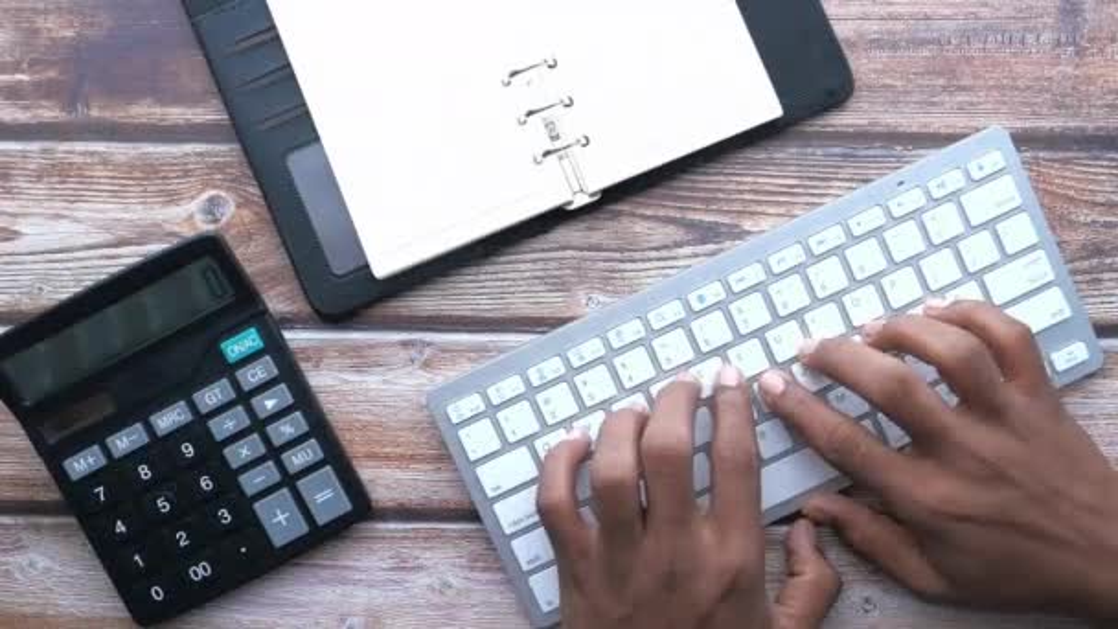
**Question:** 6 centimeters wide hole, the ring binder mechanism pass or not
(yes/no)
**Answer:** Yes

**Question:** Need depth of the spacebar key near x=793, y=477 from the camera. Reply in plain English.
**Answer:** Somewhere near 93.1 centimeters.

